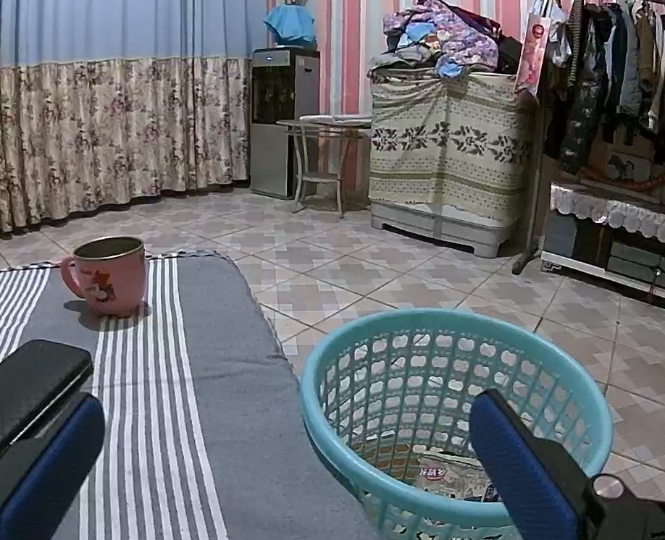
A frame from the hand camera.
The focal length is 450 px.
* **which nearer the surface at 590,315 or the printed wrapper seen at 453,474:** printed wrapper seen at 453,474
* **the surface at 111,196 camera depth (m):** 2.54
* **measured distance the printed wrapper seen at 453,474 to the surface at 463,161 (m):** 1.82
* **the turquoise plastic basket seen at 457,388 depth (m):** 0.45
